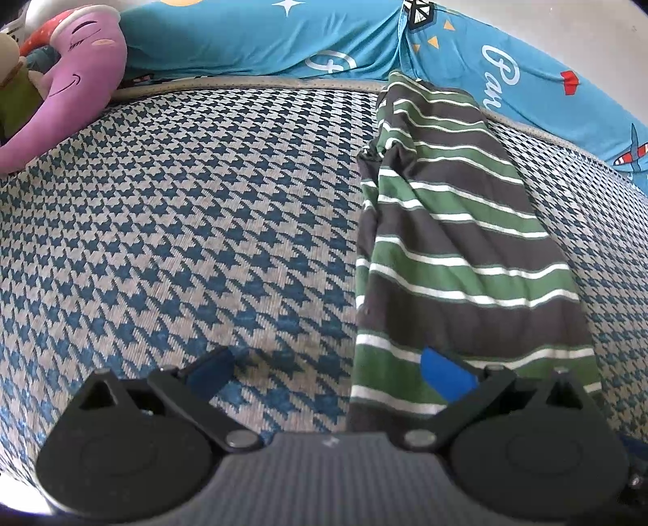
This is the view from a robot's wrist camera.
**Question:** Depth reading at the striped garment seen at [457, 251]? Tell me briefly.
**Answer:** The camera is 199 millimeters from the striped garment seen at [457, 251].

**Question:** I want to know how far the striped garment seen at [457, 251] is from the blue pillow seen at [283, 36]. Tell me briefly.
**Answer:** roughly 404 millimeters

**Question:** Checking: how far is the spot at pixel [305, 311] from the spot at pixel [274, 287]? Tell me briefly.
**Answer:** ~25 millimeters

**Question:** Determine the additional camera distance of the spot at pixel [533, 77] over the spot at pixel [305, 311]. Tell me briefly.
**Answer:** That's about 181 millimeters.

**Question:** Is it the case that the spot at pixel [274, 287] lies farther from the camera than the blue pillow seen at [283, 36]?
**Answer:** No

